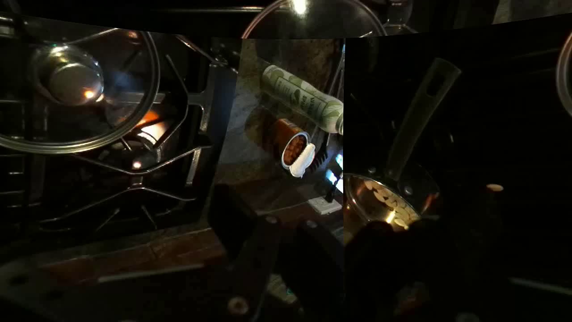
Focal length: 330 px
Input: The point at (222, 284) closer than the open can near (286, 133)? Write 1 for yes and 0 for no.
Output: 1
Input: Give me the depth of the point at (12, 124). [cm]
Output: 30.6 cm, roughly.
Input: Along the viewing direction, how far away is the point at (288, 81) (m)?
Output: That's 0.399 m.
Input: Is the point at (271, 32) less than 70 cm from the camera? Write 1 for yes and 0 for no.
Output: 1
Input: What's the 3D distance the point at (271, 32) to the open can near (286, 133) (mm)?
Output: Close to 133 mm.
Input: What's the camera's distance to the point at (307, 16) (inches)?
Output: It's 14.2 in away.
